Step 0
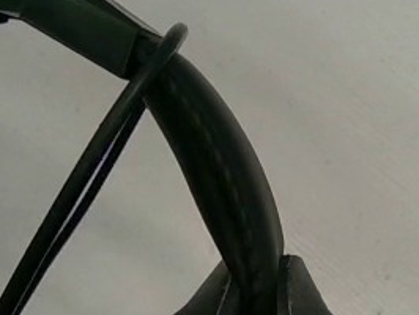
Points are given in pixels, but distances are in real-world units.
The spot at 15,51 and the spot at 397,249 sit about twenty-six centimetres from each other.
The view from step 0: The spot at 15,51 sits forty centimetres from the camera.
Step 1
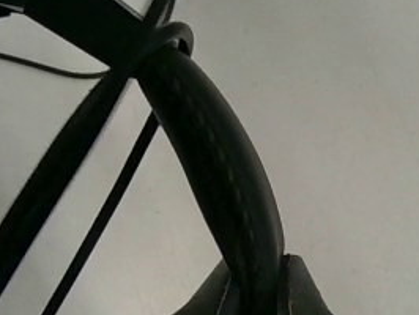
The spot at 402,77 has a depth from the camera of forty-five centimetres.
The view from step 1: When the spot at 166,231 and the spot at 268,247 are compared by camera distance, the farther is the spot at 166,231.
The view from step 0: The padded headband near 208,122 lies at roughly twelve centimetres from the camera.
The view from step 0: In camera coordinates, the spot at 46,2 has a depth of thirteen centimetres.
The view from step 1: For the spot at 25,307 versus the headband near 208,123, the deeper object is the spot at 25,307.
